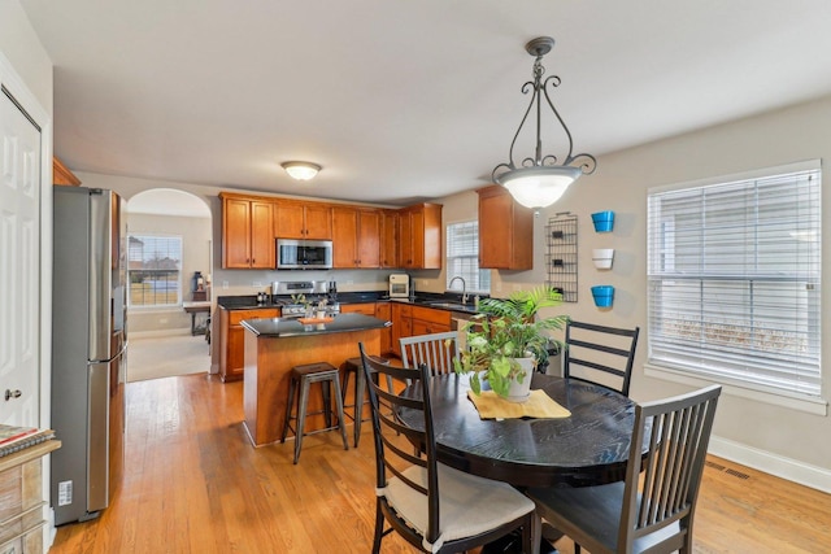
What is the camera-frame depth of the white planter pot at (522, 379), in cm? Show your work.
Edges: (524, 357), (517, 401)
Physical span parallel to the image plane ≈ 20.9 cm
Span in the image = √((524 − 517)² + (401 − 357)²) = 45 px
Focal length ≈ 400 px
Distance = focal length × physical span / span in the image = 400 × 20.9 / 45 = 185.8 cm
